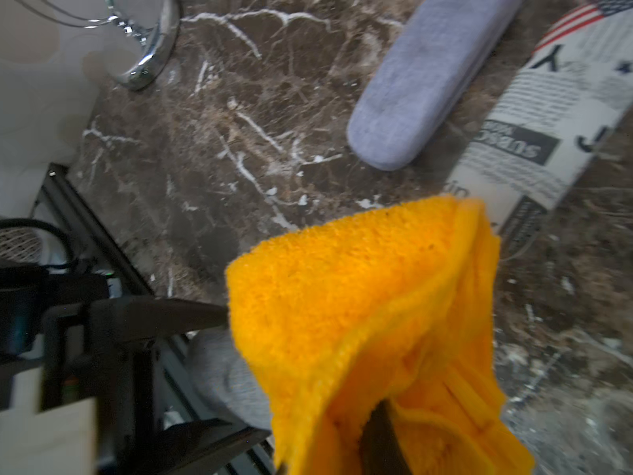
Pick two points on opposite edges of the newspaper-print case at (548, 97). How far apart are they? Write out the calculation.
Actual size ≈ 6.1 cm
Opposite edges: (516, 74), (605, 140)
Apparent size = √((605 - 516)² + (140 - 74)²) = 111 px
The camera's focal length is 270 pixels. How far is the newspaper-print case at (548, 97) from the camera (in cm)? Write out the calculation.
Depth = focal length × actual size / apparent size = 270 × 6.1 / 111 = 14.8 cm
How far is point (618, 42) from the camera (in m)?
0.141
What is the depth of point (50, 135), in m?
0.454
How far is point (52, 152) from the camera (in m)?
0.468
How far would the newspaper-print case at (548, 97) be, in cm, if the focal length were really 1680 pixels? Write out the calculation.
Depth = focal length × actual size / apparent size = 1680 × 6.1 / 111 = 92.3 cm
